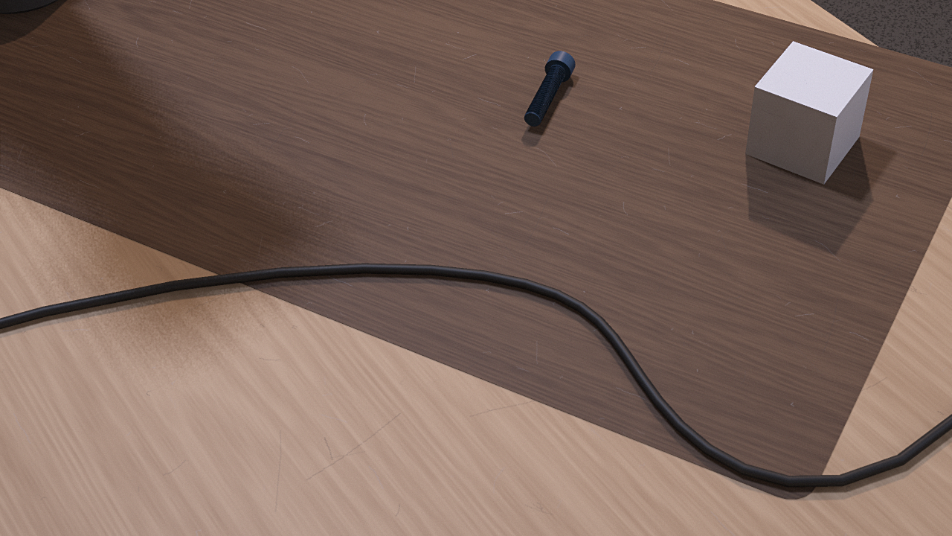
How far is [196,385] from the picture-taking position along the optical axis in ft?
2.317

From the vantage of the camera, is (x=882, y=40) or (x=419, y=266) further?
(x=882, y=40)

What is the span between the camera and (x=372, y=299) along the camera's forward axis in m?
0.743

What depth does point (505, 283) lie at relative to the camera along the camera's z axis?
74.4cm

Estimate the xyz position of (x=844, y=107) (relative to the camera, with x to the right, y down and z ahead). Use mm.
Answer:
(187, -81, 768)

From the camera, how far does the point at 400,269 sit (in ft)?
2.463

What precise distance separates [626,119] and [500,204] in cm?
9.7

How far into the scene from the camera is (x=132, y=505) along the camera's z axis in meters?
0.659

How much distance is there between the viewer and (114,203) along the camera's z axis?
79.5 cm

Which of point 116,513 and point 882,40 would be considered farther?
point 882,40

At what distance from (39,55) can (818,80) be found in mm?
447

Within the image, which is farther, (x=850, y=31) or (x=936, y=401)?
(x=850, y=31)

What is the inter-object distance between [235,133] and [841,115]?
0.325 meters

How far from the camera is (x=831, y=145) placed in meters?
0.776

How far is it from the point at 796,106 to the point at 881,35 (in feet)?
4.843

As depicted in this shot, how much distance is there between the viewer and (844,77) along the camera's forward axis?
0.784 metres

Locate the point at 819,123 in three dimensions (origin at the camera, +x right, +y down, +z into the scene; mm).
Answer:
(175, -74, 771)

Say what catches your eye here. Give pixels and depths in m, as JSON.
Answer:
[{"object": "bolt", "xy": [550, 85], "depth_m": 0.838}]
